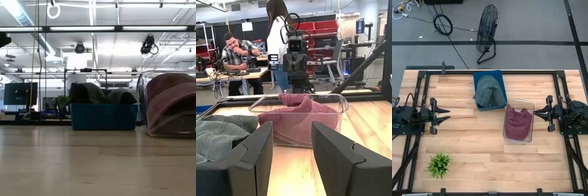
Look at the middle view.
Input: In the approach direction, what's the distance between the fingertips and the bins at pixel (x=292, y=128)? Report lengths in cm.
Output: 29.9
